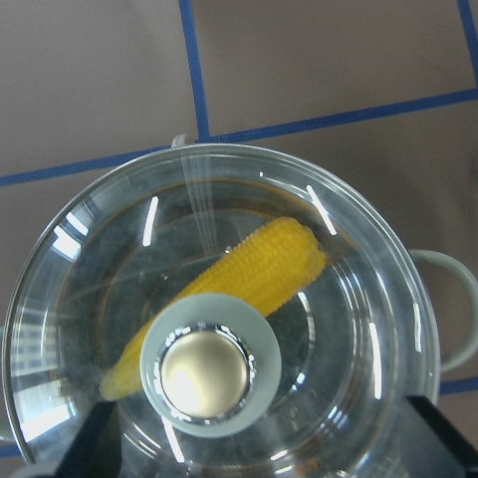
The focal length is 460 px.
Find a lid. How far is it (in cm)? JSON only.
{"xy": [310, 377], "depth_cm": 32.0}
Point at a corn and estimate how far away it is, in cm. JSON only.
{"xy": [278, 259], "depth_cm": 29.4}
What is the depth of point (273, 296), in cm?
29.5
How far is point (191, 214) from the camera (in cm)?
32.2
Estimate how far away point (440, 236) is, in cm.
37.6
